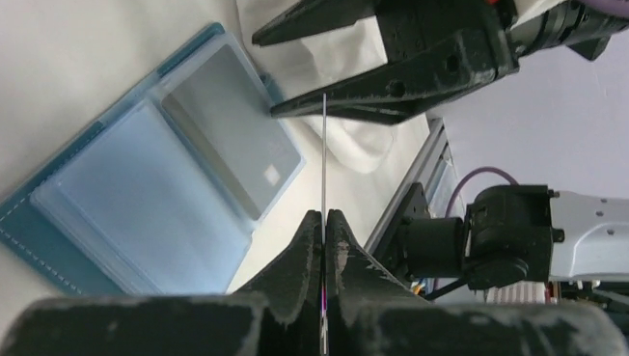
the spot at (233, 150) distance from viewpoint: 23 cm
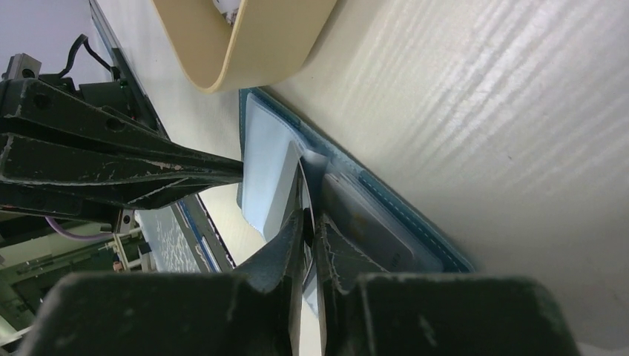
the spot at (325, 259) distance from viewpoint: 9 cm
